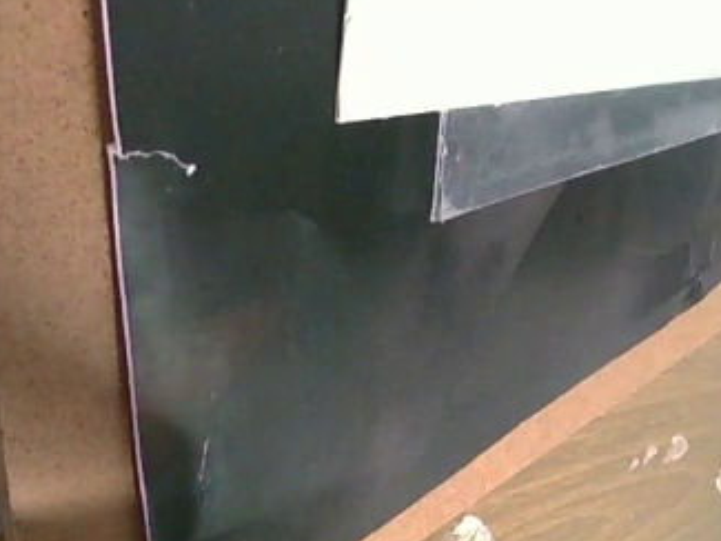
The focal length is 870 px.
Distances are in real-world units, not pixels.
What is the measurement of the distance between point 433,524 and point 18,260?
10.0 centimetres

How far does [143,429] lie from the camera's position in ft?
0.297

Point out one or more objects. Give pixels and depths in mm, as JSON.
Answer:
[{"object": "brown backing board", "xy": [41, 335], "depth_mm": 78}]

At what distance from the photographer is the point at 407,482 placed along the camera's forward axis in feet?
0.457

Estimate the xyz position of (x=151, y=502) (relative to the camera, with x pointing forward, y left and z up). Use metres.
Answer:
(0.094, 0.023, -0.026)

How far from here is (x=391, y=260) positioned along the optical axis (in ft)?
0.391

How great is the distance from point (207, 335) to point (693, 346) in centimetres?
17.7

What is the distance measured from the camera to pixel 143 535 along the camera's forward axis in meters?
0.094

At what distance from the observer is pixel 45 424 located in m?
0.080

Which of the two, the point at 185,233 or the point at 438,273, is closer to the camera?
the point at 185,233

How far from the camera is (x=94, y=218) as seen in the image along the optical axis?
8.0 cm

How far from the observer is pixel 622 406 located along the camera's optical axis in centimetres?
21.1

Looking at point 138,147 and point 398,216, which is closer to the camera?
point 138,147

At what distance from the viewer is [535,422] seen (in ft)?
0.566

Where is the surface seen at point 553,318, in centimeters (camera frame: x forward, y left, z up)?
(16.4, -3.4, -0.9)

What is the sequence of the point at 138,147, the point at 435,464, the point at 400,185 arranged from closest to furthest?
the point at 138,147 < the point at 400,185 < the point at 435,464

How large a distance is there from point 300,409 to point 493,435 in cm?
5.8

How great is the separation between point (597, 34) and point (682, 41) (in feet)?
0.118
